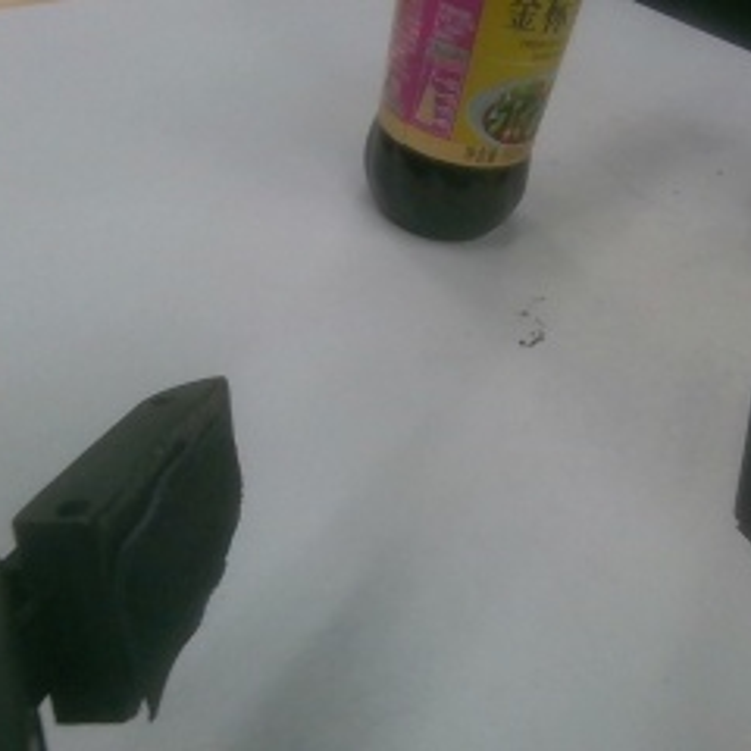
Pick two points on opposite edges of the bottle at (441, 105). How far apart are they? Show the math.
True size ≈ 5.6 cm
Endpoints: (384, 93), (536, 127)
Size in the image = √((536 − 384)² + (127 − 93)²) = 156 px
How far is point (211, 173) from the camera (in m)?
0.271
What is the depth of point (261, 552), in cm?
16.6
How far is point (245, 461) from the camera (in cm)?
18.3
